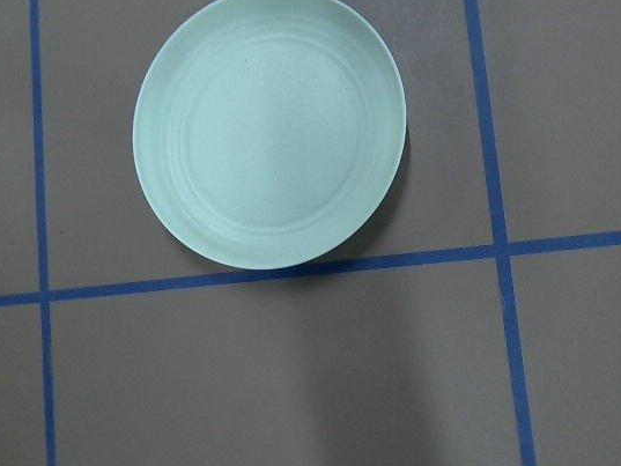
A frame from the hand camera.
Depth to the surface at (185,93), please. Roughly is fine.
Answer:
463 millimeters
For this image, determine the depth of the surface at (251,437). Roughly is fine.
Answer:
441 millimeters
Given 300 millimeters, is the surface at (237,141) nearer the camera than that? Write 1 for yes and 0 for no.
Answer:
0
